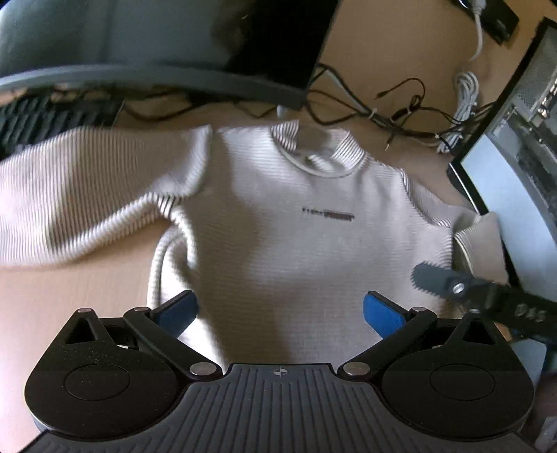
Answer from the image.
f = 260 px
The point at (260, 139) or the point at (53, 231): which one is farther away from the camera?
point at (260, 139)
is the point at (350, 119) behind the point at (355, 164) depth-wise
yes
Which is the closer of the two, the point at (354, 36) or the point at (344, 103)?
point at (354, 36)
